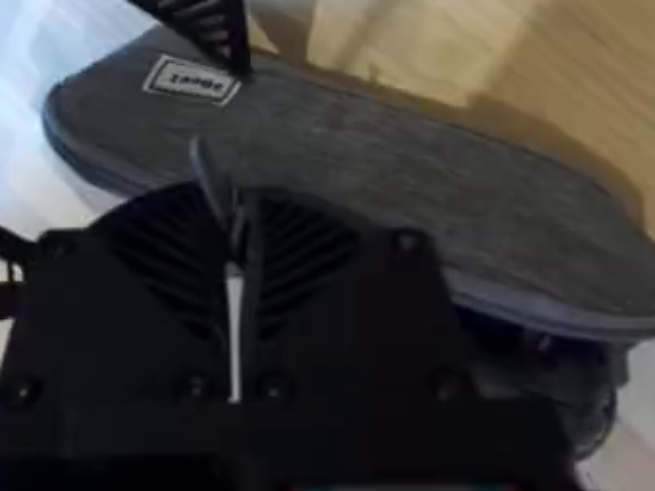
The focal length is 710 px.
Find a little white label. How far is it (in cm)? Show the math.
Pixel: (178, 77)
Edges: (151, 72), (237, 88)
Apparent size = sqrt((237 - 151)^2 + (88 - 72)^2) = 87 px
True size ≈ 3.5 cm
Distance = focal length * true size / apparent size = 710 * 3.5 / 87 = 28.6 cm
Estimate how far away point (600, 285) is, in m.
0.214
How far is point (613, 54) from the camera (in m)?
0.262
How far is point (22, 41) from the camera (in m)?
0.360
